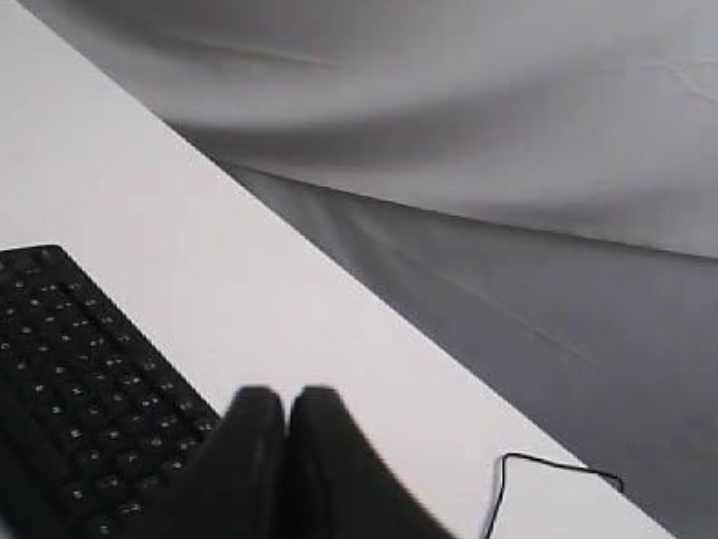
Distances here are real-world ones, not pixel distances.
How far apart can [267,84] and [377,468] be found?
138.3 centimetres

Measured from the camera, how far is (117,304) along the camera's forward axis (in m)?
0.627

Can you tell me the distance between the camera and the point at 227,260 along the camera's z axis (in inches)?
29.60

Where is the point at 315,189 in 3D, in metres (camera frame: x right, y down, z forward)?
(-0.073, -0.133, 1.487)

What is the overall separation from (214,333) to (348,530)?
0.582 meters

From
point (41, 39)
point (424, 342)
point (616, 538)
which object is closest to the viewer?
point (616, 538)

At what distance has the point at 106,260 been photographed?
0.669m

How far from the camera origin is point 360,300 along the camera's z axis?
795 millimetres

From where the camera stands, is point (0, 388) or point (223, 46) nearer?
point (0, 388)

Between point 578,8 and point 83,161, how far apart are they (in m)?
0.717

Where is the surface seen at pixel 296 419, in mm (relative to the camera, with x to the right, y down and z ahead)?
(-7, 18, 106)

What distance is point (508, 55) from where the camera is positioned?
4.140ft

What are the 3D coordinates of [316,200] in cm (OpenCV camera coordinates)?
(-7.0, -11.6, 149.4)

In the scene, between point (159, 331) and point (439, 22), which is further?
point (439, 22)

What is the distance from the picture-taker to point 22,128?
2.580 ft

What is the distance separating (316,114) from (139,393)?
0.940 m

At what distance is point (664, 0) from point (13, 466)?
1001 millimetres

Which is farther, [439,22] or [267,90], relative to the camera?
[267,90]

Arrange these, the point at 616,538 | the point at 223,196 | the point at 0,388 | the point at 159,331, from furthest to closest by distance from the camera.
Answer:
the point at 223,196
the point at 616,538
the point at 159,331
the point at 0,388

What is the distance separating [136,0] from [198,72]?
0.165 metres

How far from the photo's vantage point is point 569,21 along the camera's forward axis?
121.3 centimetres

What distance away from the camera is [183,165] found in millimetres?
877

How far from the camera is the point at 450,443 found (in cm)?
66.8
